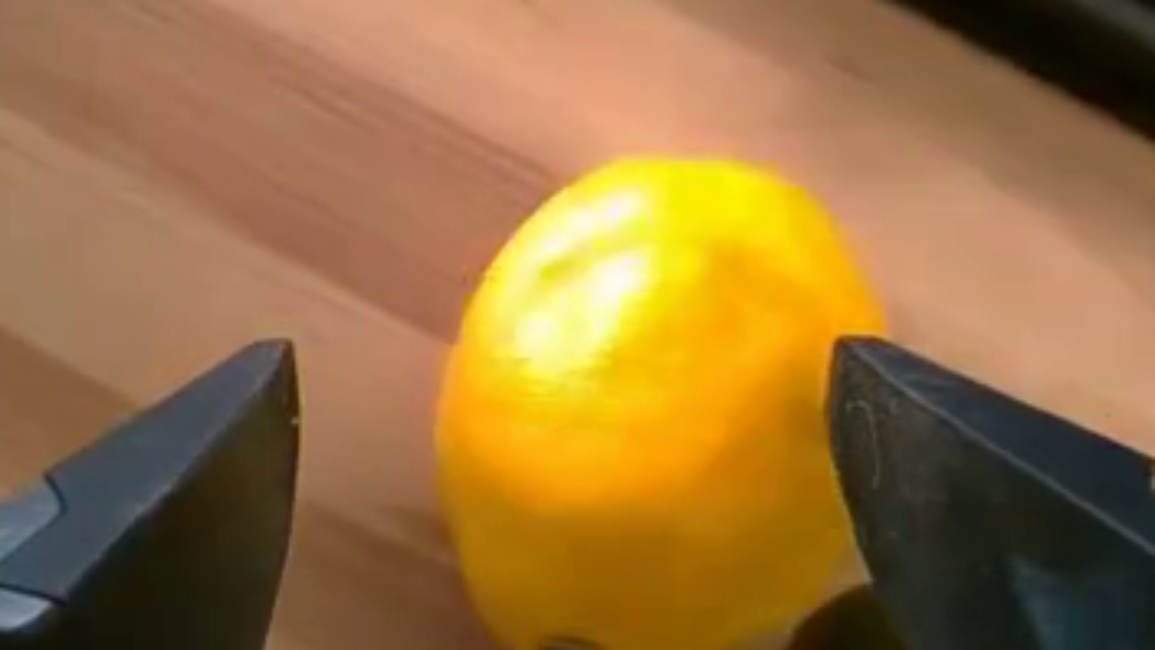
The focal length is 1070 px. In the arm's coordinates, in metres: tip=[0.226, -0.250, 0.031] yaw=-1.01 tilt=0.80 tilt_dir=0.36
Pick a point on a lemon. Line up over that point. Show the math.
Lemon: pixel (641, 494)
Spot straight below the gripper: (578, 389)
Error right in the picture ≈ 0.007 m
Error up in the picture ≈ -0.010 m
Picture right, in the arm's axes = (cos(yaw), sin(yaw)) = (cos(-1.01), sin(-1.01)) = (0.532, -0.847)
Picture up, in the arm's axes = (-sin(yaw), cos(yaw)) = (0.847, 0.532)
Move = error right × picture right + error up × picture up = 0.007 × (0.532, -0.847) + (-0.010) × (0.847, 0.532) = (-0.005, -0.011) m
New position = tip + move = (0.226, -0.250) + (-0.005, -0.011) = (0.221, -0.261) m
Distance to move = √((-0.005)² + (-0.011)²) = 0.012 m
Lined up before moving (within 0.02 m)? 0.012 < 0.02, so yes
